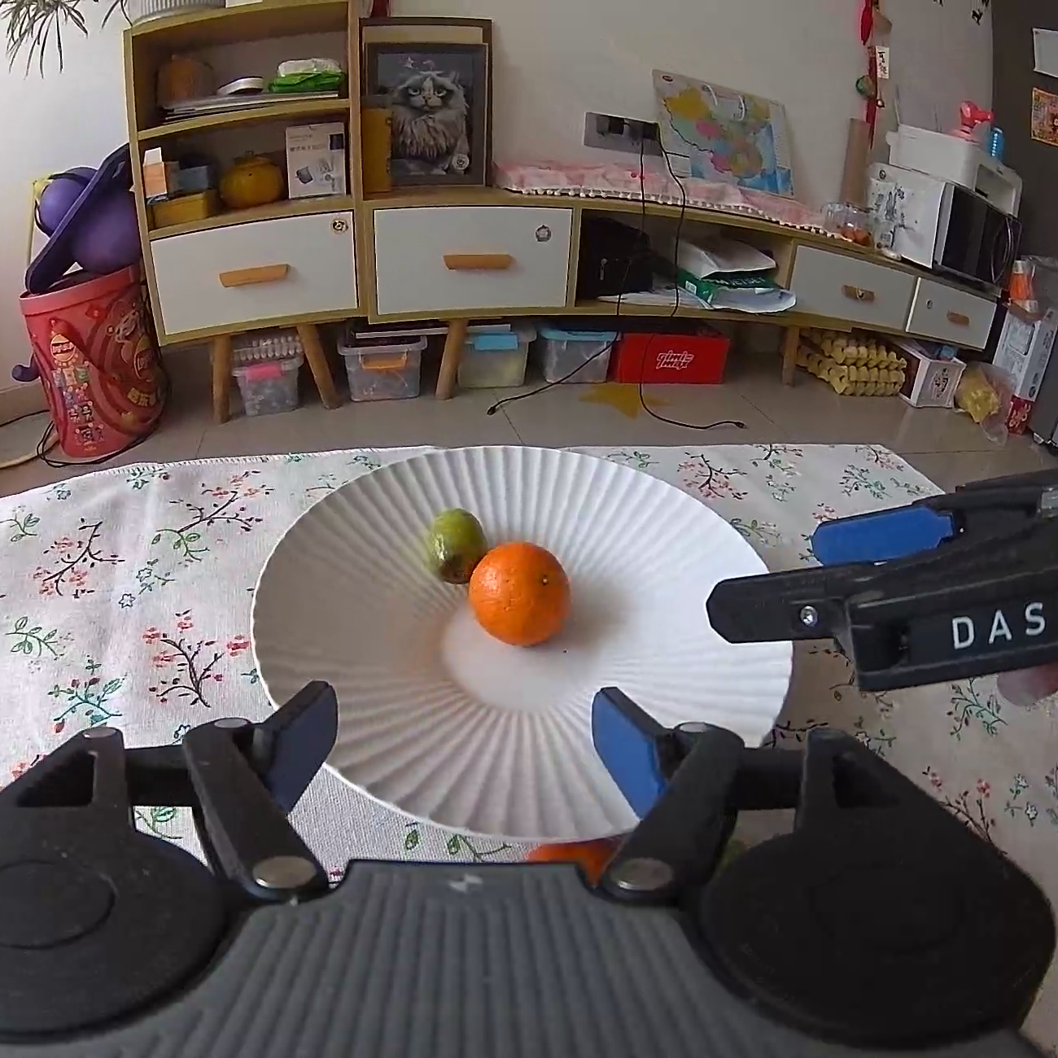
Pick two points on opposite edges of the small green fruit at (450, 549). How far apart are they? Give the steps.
Actual size ≈ 3.2 cm
Edge pixels: (435, 573), (473, 515)
Size in the image = √((473 - 435)² + (573 - 515)²) = 69 px
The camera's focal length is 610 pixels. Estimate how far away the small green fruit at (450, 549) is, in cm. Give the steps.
Depth = focal length × actual size / size in the image = 610 × 3.2 / 69 = 28.3 cm
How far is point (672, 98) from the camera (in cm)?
105.1
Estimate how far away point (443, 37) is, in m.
0.894
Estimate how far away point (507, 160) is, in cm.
110.5
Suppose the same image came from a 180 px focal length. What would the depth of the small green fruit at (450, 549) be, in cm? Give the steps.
Depth = focal length × actual size / size in the image = 180 × 3.2 / 69 = 8.3 cm
